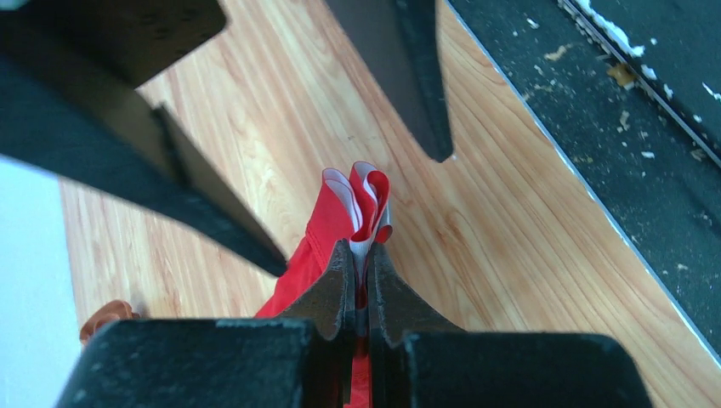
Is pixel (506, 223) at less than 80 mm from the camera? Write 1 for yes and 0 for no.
0

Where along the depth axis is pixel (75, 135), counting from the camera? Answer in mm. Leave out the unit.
70

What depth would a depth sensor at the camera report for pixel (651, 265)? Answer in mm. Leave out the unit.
149

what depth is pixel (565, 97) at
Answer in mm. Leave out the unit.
171

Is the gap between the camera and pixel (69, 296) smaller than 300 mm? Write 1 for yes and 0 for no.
0

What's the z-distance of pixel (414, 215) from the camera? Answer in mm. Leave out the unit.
198

